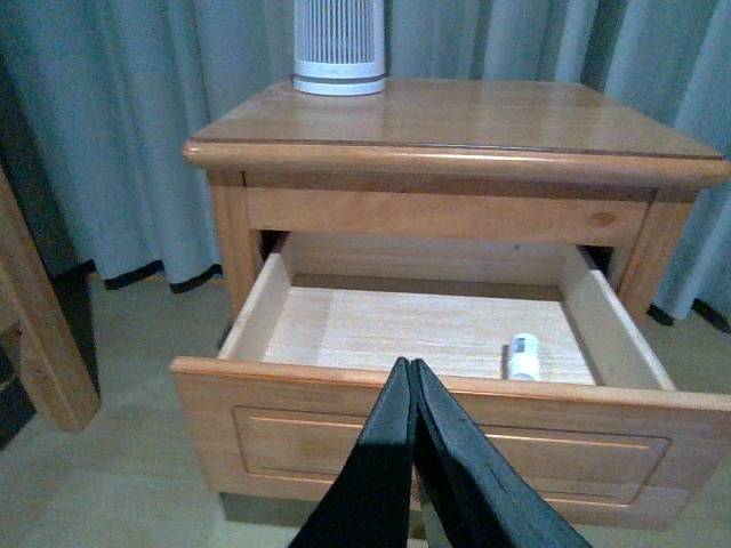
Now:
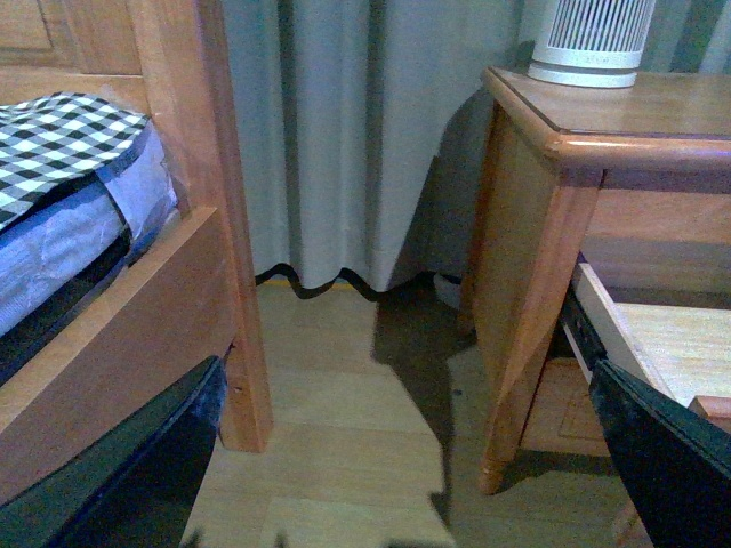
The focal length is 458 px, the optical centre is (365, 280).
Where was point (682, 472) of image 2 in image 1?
on the gripper
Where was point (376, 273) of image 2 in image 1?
hidden
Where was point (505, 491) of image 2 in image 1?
hidden
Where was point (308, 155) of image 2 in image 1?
hidden
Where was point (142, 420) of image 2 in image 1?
on the gripper
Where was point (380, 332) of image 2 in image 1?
hidden
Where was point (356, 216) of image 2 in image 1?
hidden
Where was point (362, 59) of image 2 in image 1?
hidden
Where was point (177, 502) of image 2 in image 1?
on the gripper
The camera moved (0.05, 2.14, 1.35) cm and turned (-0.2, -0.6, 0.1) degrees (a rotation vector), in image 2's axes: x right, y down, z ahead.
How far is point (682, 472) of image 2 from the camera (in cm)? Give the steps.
Same point in image 1: it moves with the camera, so can't triangulate
Estimated depth ≈ 7.5 cm
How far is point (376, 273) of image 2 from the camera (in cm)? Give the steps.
Same point in image 1: hidden, so can't triangulate
Estimated depth ≈ 96.8 cm
